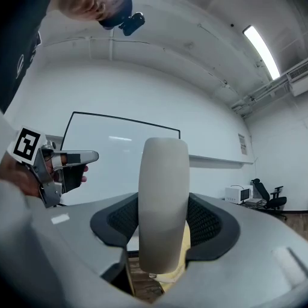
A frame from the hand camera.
> Who's farther from the camera here, the surface at (237, 141) or the surface at (213, 175)? Answer in a sentence.
Comparing the surface at (213, 175) and the surface at (237, 141), the more distant object is the surface at (237, 141).
> Depth to the handset at (163, 204), please. Answer in a sentence.
From where the picture was taken, the handset at (163, 204) is about 7 cm away.
> How far does the surface at (183, 82) lie from the point of view of this shot? Tell me briefly.
The surface at (183, 82) sits 159 cm from the camera.
> Of the surface at (242, 122) and the surface at (130, 197), which one is farther from the camera? Answer in a sentence.
In terms of distance to the camera, between the surface at (130, 197) and the surface at (242, 122) the larger belongs to the surface at (242, 122).
> which of the surface at (200, 196) and the surface at (193, 154) does the camera see from farther away
Answer in a sentence.
Of the surface at (200, 196) and the surface at (193, 154), the more distant from the viewpoint is the surface at (193, 154).
